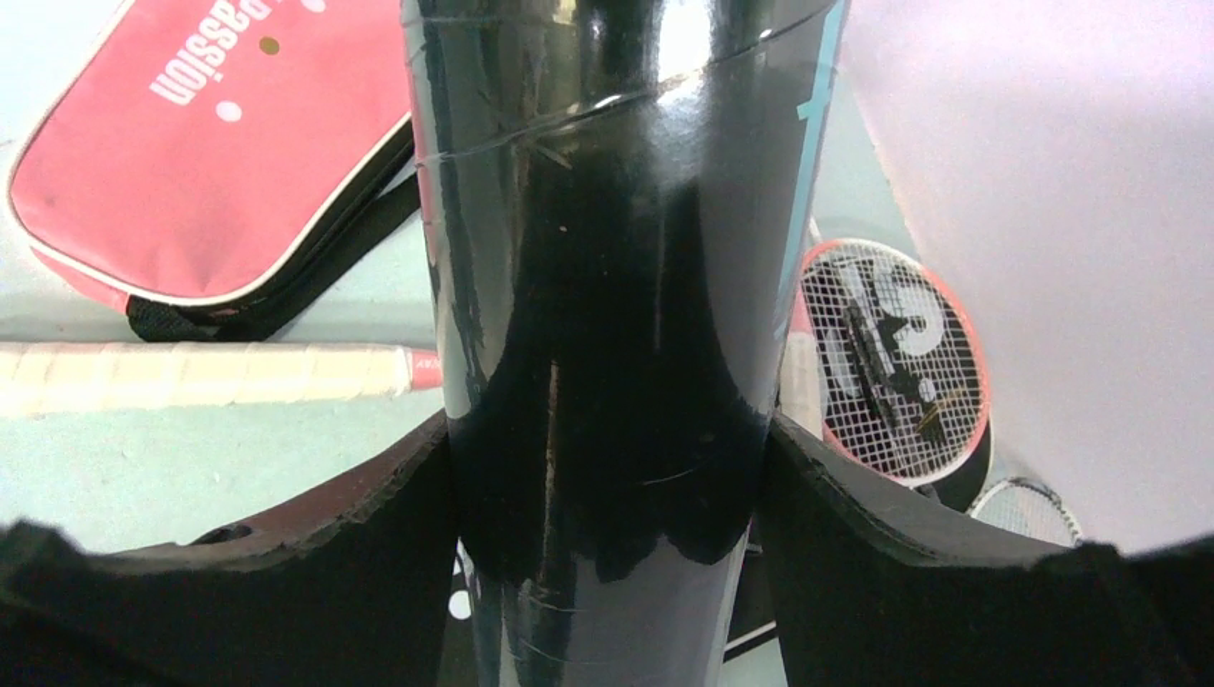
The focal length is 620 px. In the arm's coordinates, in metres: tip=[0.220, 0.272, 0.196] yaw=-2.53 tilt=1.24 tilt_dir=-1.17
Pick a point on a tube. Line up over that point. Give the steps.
Tube: pixel (617, 115)
Where the gripper would land: (609, 418)
Gap right in the picture ≈ -0.043 m
Gap up in the picture ≈ 0.023 m
Picture right, in the arm's axes = (cos(yaw), sin(yaw)) = (cos(-2.53), sin(-2.53)) = (-0.819, -0.574)
Picture up, in the arm's axes = (-sin(yaw), cos(yaw)) = (0.574, -0.819)
Move = gap right × picture right + gap up × picture up = -0.043 × (-0.819, -0.574) + 0.023 × (0.574, -0.819) = (0.048, 0.006) m
New position = tip + move = (0.220, 0.272) + (0.048, 0.006) = (0.268, 0.278) m
Length of the move = √(0.048² + 0.006²) = 0.048 m
Lined up before the move (within 0.02 m)? 0.048 ≥ 0.02, so no
